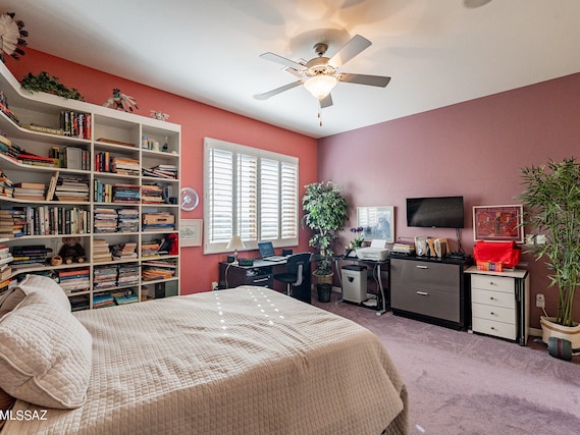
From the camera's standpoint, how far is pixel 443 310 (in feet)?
11.3

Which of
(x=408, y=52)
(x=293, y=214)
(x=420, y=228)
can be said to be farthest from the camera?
(x=293, y=214)

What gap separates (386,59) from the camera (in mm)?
2672

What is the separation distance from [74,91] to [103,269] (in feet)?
5.31

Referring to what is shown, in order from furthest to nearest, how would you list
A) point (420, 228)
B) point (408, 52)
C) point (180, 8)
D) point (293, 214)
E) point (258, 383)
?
point (293, 214)
point (420, 228)
point (408, 52)
point (180, 8)
point (258, 383)

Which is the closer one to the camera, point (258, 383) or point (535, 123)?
point (258, 383)

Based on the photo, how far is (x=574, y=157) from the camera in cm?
304

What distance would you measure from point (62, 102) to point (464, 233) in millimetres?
4578

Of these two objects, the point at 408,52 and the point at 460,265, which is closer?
the point at 408,52

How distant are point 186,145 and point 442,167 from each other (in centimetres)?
343

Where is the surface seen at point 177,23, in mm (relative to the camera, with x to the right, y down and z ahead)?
(-867, -1493, 2166)

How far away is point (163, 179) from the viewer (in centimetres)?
299

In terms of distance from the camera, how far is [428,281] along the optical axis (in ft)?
11.7

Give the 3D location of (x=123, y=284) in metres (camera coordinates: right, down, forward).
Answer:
(-1.62, 0.65, 2.72)

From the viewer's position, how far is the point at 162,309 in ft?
6.41

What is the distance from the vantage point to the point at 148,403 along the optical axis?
38.5 inches

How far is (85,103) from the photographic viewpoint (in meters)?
2.48

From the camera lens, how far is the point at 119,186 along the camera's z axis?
8.98 ft

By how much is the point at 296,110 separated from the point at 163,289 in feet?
9.32

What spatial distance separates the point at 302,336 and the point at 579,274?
2.89 meters

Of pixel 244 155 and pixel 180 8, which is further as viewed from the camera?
pixel 244 155

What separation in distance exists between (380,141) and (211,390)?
4.28 metres

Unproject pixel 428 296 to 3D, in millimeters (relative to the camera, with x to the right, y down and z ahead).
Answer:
(1723, 991, 3564)
